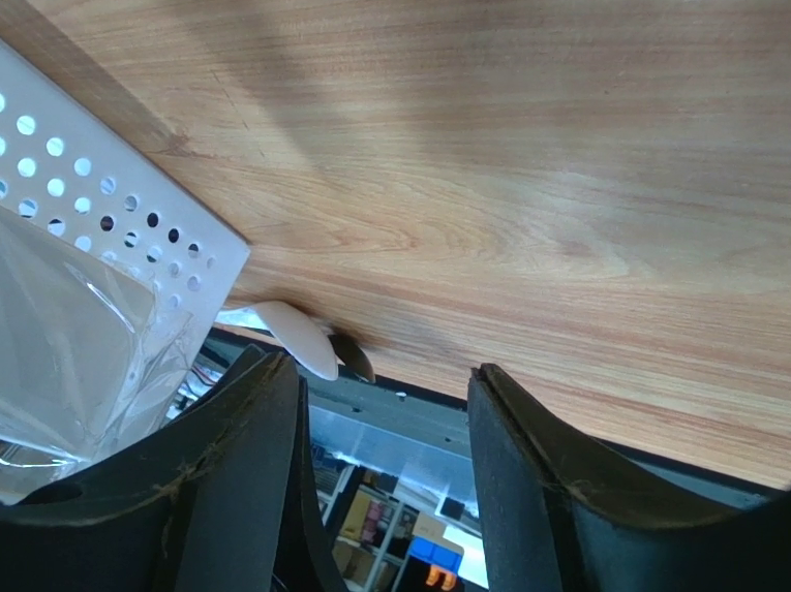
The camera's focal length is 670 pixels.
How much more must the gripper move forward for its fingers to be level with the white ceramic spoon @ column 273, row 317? I'd say 90 millimetres.
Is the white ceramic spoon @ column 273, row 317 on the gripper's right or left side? Left, that's it.
